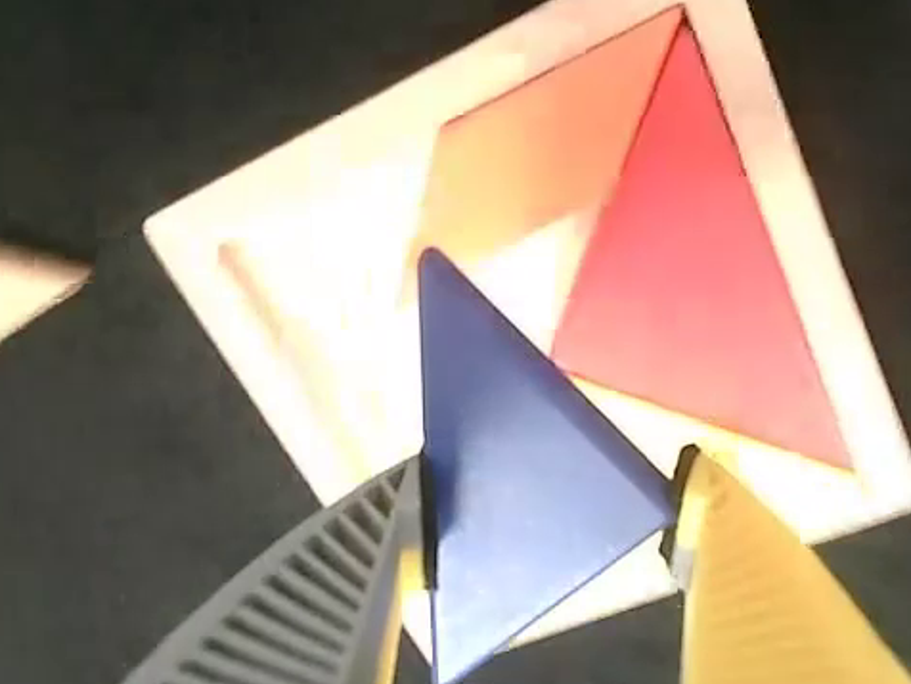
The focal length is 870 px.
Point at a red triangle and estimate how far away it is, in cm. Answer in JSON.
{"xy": [697, 282], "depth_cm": 17.2}
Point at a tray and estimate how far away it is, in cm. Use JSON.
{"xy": [429, 108], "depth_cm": 16.4}
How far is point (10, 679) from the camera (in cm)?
24.8
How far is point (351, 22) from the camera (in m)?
0.163
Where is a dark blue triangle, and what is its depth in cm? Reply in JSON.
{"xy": [515, 476], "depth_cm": 12.1}
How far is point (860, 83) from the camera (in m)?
0.159
